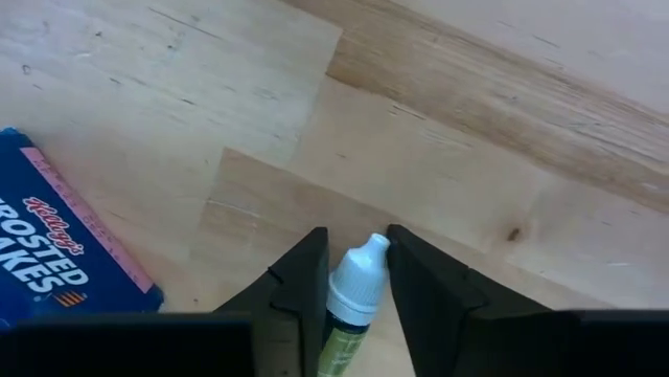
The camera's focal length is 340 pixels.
Input: Say how the jaws should travel, in their own frame, to arrive at the small white-capped bottle at (355, 285).
Output: left 0.4 centimetres; down 0.4 centimetres; back 1.5 centimetres
